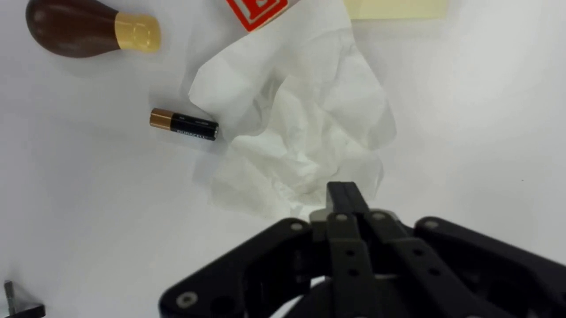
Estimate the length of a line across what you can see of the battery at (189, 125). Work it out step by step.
Physical size ~ 4.7 cm
Opposite edges: (150, 116), (216, 132)
Apparent size = sqrt((216 - 150)**2 + (132 - 116)**2) = 68 px
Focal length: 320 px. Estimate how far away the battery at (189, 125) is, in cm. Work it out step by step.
Distance = focal length * physical size / apparent size = 320 * 4.7 / 68 = 22.1 cm
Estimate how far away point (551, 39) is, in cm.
21.6
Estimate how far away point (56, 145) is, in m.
0.25
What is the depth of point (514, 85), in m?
0.23
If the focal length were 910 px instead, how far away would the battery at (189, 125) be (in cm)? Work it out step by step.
Distance = focal length * physical size / apparent size = 910 * 4.7 / 68 = 62.9 cm
